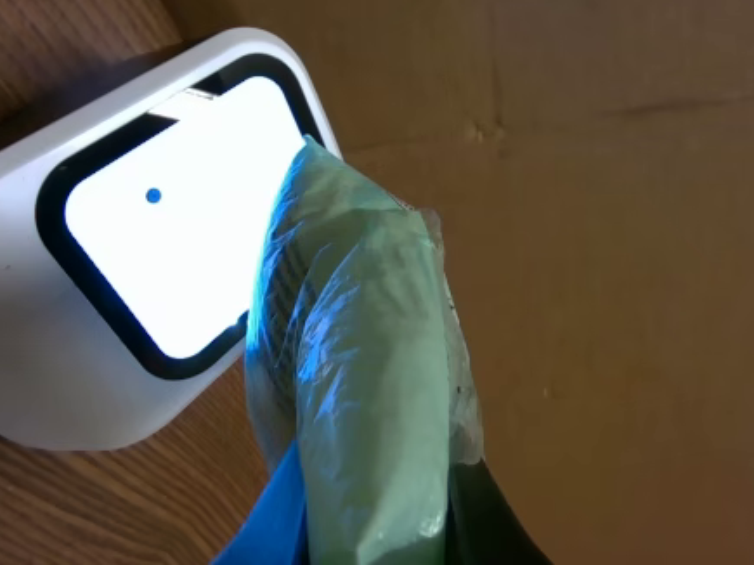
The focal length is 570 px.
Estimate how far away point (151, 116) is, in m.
0.143
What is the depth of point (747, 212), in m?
0.232
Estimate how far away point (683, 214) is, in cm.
24.3
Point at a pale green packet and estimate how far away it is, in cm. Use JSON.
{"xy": [361, 373], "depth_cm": 7.2}
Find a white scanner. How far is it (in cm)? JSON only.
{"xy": [7, 373], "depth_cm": 14.7}
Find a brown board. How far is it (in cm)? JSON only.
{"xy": [666, 201], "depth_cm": 24.1}
